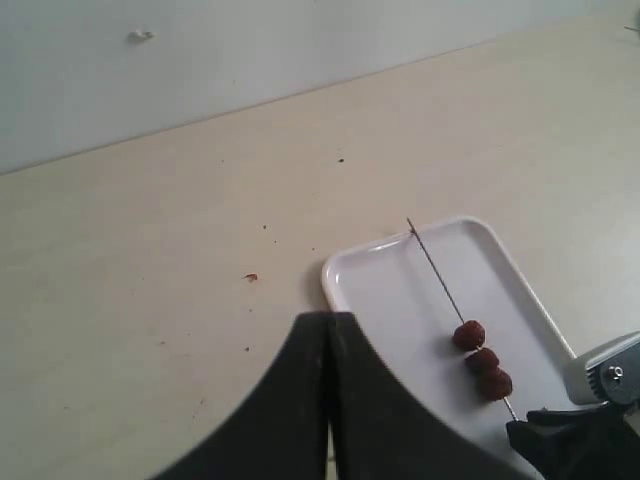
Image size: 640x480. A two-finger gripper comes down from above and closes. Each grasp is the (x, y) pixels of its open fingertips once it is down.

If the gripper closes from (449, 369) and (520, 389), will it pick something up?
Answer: Yes

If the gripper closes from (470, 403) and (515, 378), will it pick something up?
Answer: Yes

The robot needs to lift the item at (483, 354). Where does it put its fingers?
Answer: [[463, 385], [507, 368]]

